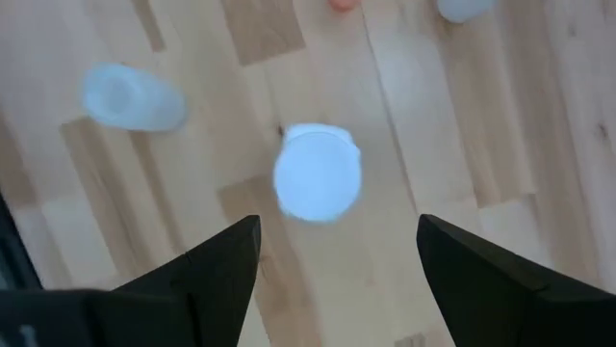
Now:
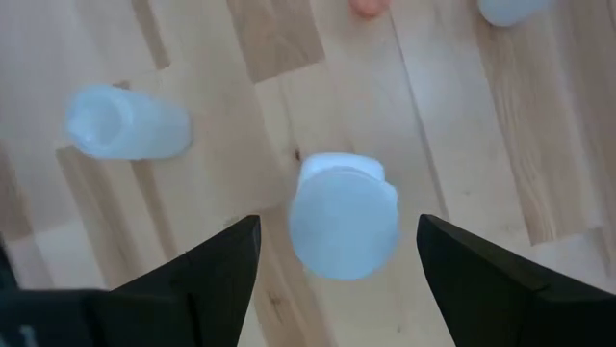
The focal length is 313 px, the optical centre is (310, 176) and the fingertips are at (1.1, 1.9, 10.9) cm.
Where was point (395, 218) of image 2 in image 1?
[358, 172]
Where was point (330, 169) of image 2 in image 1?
[308, 133]
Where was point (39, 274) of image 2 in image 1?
[46, 243]
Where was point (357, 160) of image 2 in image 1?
[330, 128]
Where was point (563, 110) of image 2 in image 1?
[504, 94]
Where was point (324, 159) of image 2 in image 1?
[303, 127]
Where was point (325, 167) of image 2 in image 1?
[304, 132]
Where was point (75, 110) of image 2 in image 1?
[85, 83]
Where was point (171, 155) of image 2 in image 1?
[168, 129]
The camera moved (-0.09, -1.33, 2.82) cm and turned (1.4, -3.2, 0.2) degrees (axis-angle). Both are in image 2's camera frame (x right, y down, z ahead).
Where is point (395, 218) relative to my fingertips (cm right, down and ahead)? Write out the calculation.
Same point in image 1: (358, 172)
Lens distortion: small
Without the rotation = (358, 172) rotated by (-1.4, 3.2, -0.2) degrees = (376, 179)
Shift in y = 179 - 218 = -39 px
Pixels from centre = 179 - 176 = 3 px
Depth = (focal length * move down - pixels from centre * move ahead) / shift = (313 * (-1.33) - 3 * 2.82) / (-39) = (-416.29 - 8.46) / (-39) = -424.75 / (-39) = 10.9 cm
Right of the camera = (x - centre x) * depth / focal length = (395 - 310) * 10.9 / 313 = 3.0 cm
Down from the camera = (y - centre y) * depth / focal length = (218 - 176) * 10.9 / 313 = 1.5 cm
From the fingertips = (right, down, depth) - fingertips = (3.0, 1.5, 10.9) - (1.1, 1.9, 10.9) = (1.9, -0.4, 0.0) cm
Between the fingers? yes
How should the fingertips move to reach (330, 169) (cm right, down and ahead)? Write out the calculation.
Same point in image 1: (308, 133)
Lens distortion: small
Without the rotation = (308, 133) rotated by (-1.4, 3.2, -0.2) degrees = (325, 141)
Shift in y = 141 - 169 = -28 px
Pixels from centre = 141 - 176 = -35 px
Depth = (focal length * move down - pixels from centre * move ahead) / shift = (313 * (-1.33) - (-35) * 2.82) / (-28) = (-416.29 - (-98.7)) / (-28) = -317.59 / (-28) = 11.3 cm
Right of the camera = (x - centre x) * depth / focal length = (330 - 310) * 11.3 / 313 = 0.7 cm
Down from the camera = (y - centre y) * depth / focal length = (169 - 176) * 11.3 / 313 = -0.3 cm
From the fingertips = (right, down, depth) - fingertips = (0.7, -0.3, 11.3) - (1.1, 1.9, 10.9) = (-0.4, -2.2, 0.4) cm
Between the fingers? no
